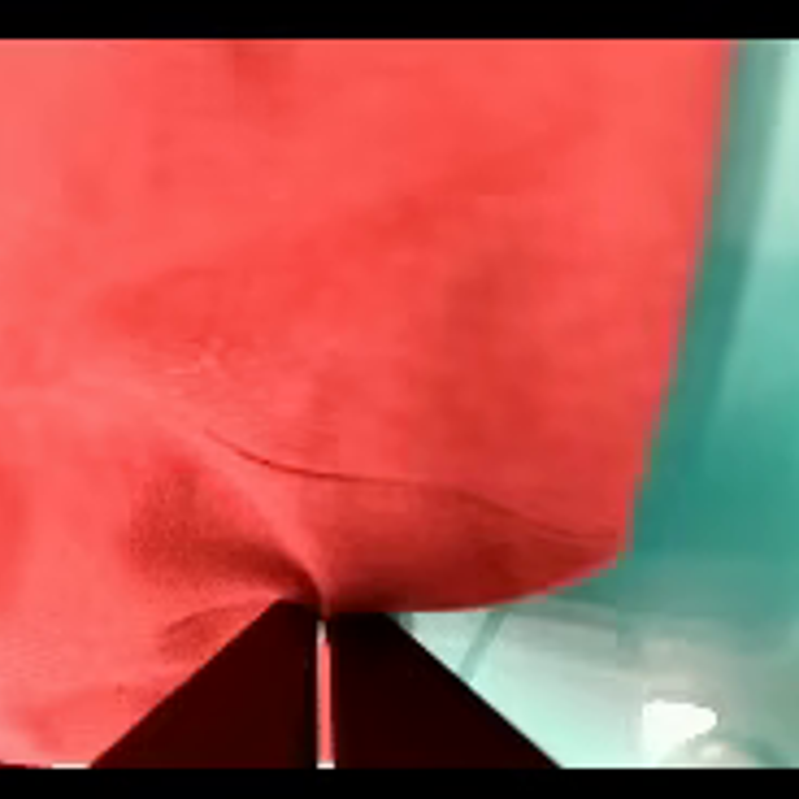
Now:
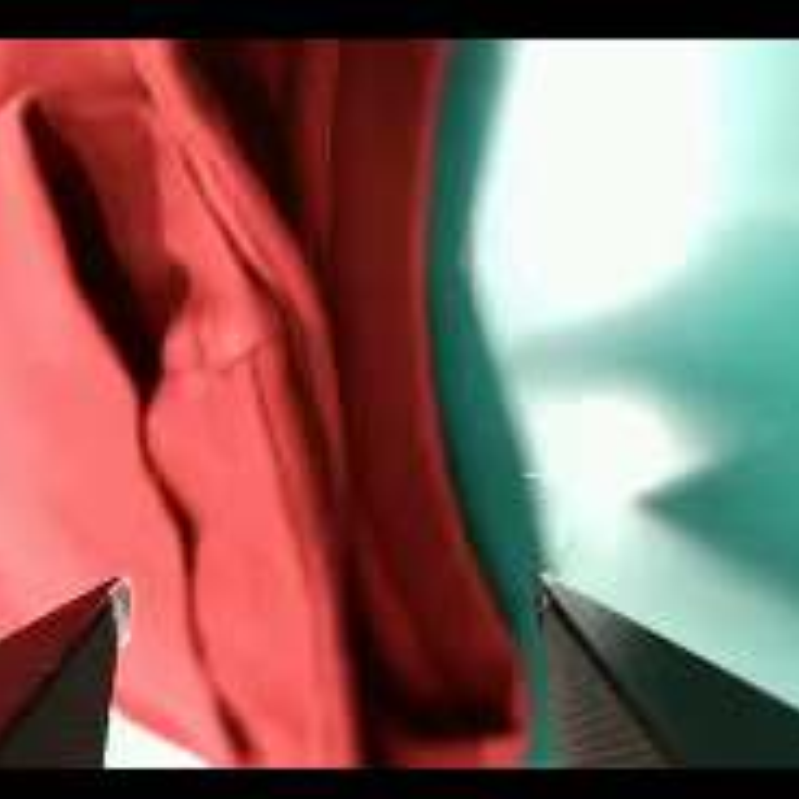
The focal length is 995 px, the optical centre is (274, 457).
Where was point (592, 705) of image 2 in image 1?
on the gripper
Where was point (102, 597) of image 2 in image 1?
on the gripper
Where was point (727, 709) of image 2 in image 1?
on the gripper
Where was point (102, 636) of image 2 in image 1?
on the gripper
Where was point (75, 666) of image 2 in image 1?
on the gripper
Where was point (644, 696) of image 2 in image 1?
on the gripper
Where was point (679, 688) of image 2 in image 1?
on the gripper
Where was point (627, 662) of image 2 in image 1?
on the gripper
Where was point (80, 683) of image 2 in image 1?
on the gripper
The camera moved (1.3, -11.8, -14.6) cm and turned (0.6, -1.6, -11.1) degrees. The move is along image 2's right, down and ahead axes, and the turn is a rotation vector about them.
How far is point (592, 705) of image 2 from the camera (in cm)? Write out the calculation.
Same point in image 1: it moves with the camera, so can't triangulate
Estimated depth ≈ 14.5 cm
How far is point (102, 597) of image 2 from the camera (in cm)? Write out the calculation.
Same point in image 1: it moves with the camera, so can't triangulate
Estimated depth ≈ 15.5 cm
